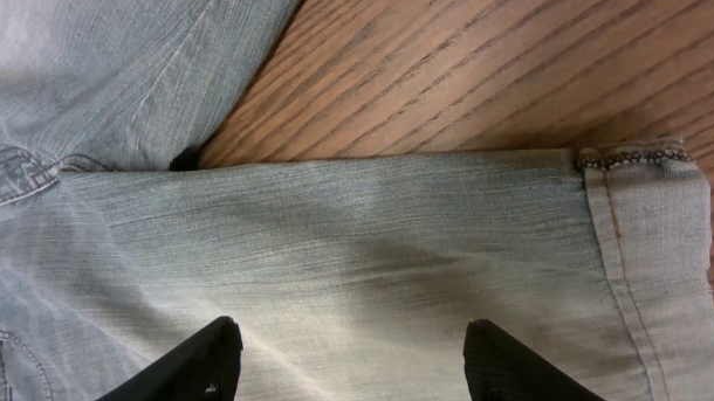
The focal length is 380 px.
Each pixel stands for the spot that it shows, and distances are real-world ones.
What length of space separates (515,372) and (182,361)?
0.197 ft

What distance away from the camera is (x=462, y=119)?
0.166m

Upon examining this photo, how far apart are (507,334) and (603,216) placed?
97mm

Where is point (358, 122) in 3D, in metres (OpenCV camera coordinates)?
(0.001, -0.037, 0.180)

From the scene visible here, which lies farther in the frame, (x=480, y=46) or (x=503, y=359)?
(x=480, y=46)

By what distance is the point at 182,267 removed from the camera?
0.730 feet

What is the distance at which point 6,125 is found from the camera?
0.814 ft

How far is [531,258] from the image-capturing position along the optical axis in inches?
6.62

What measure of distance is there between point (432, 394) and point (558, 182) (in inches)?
4.96

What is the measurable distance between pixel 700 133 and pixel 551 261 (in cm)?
7.1

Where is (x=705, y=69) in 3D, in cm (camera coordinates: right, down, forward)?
(12.5, -4.7, 13.8)

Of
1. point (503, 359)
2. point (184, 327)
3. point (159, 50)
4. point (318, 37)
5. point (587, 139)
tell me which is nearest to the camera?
point (503, 359)

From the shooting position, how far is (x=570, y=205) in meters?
0.153

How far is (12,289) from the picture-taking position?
28.9cm

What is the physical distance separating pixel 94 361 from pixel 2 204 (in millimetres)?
134

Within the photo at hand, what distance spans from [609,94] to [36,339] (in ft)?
1.359

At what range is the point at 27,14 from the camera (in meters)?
0.221

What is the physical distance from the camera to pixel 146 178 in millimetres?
220

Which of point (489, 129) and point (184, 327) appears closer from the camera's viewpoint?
point (489, 129)

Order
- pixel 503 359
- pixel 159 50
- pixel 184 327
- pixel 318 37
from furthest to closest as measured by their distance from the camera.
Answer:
pixel 184 327 → pixel 159 50 → pixel 318 37 → pixel 503 359

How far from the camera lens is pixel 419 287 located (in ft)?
0.611

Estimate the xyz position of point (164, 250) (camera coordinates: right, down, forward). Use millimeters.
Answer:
(-115, 30, 224)
